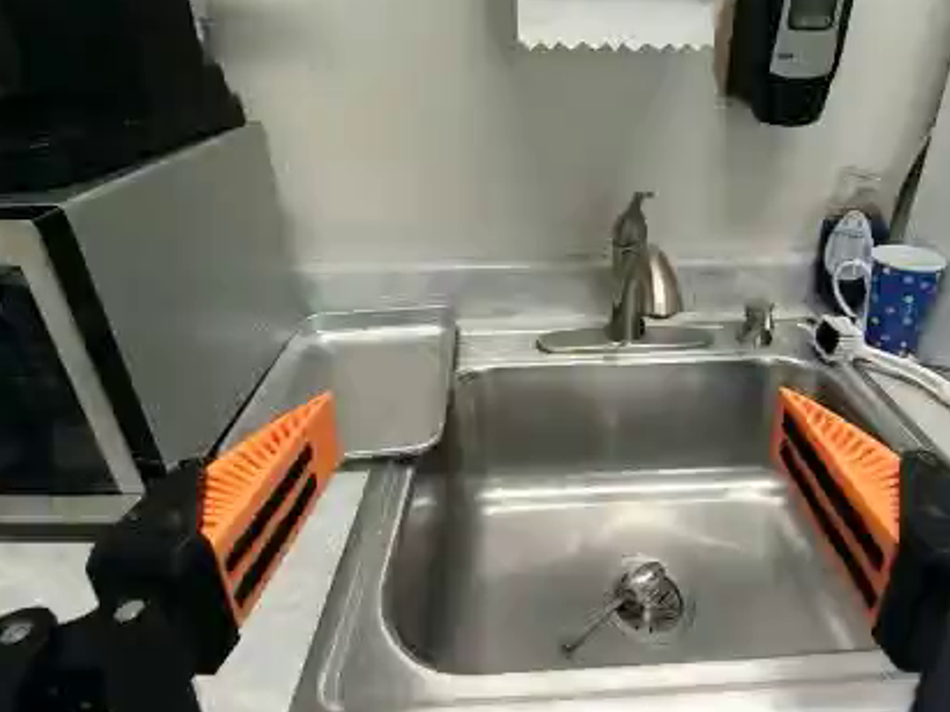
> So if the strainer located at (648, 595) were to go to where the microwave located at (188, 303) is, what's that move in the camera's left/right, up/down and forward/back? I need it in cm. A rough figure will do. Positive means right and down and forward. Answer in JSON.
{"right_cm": -48, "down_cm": -37, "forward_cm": -15}
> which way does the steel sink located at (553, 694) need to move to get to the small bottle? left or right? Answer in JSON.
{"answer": "right"}
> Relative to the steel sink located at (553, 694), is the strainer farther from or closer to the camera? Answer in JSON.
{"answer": "farther"}
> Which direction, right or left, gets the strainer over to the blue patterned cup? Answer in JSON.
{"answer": "right"}
